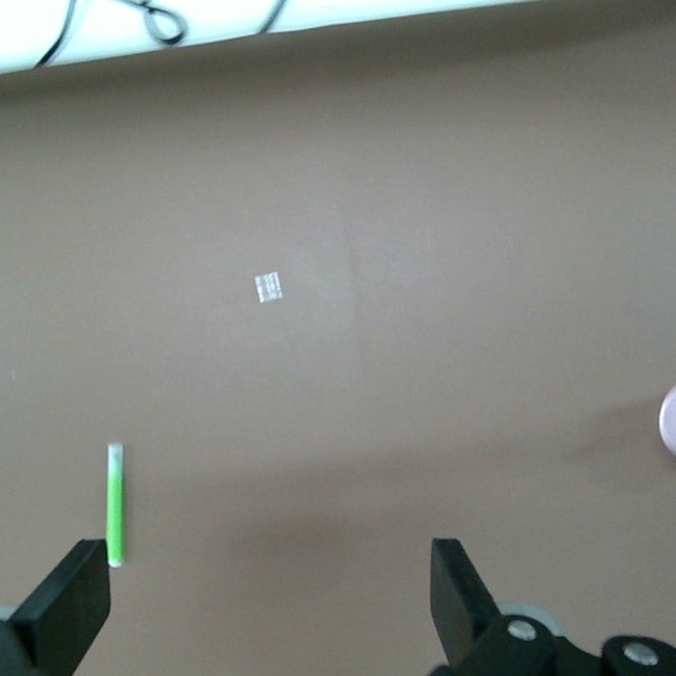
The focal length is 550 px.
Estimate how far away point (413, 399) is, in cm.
59.9
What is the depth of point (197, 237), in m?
0.60
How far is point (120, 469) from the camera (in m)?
0.60
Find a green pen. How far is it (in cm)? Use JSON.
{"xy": [114, 504], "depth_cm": 59.3}
